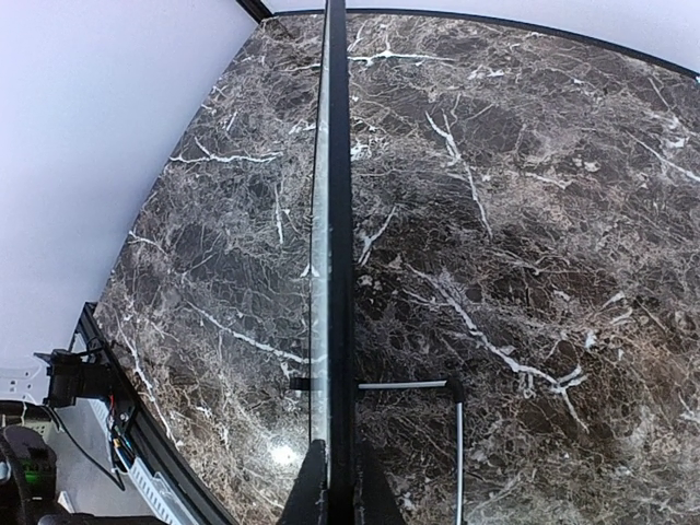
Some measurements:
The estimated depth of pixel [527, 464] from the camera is 25.6 cm.
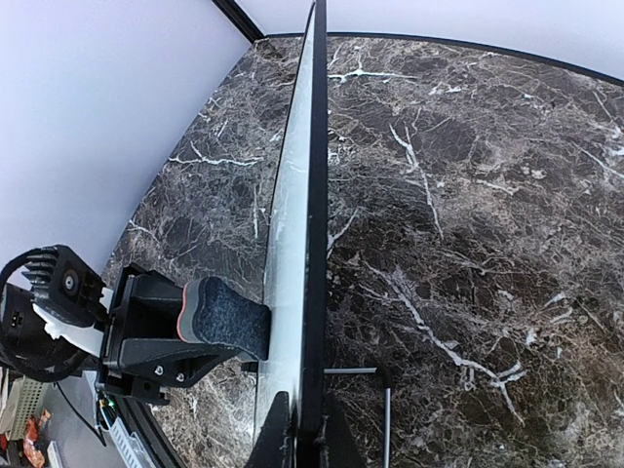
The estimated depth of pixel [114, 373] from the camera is 19.5 cm.
